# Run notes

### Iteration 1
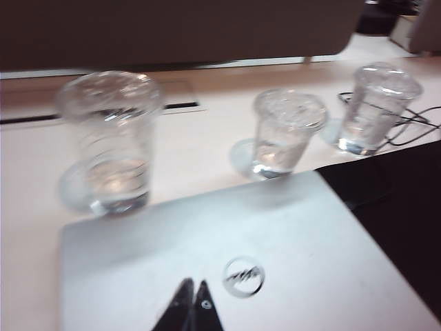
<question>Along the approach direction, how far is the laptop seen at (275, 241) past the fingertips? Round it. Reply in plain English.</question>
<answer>Looking down the gripper's axis, the fingertips are behind the laptop seen at (275, 241) by 0.20 meters.</answer>
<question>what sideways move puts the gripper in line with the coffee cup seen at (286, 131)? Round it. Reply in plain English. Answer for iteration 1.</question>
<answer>Compared with the fingertips, the coffee cup seen at (286, 131) sits off to the side by 0.08 meters to the right.</answer>

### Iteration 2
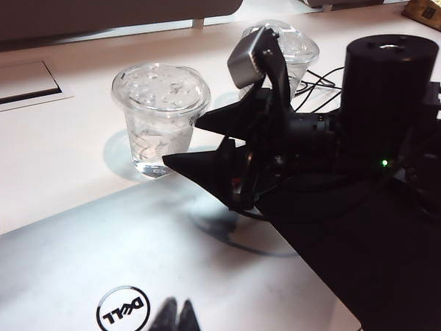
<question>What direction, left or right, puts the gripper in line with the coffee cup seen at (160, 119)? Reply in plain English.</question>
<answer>The coffee cup seen at (160, 119) is positioned to the gripper's left.</answer>
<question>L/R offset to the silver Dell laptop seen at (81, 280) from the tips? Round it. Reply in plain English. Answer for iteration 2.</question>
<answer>The off-center distance of the silver Dell laptop seen at (81, 280) from the gripper centerline is 0.10 meters to the left.</answer>
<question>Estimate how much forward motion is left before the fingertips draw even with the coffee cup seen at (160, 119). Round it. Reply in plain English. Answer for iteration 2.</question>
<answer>The approach-axis offset between the TCP and the coffee cup seen at (160, 119) is 0.23 meters.</answer>
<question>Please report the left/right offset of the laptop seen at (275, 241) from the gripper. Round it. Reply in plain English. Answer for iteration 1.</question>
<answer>Compared with the fingertips, the laptop seen at (275, 241) sits off to the side by 0.06 meters to the right.</answer>
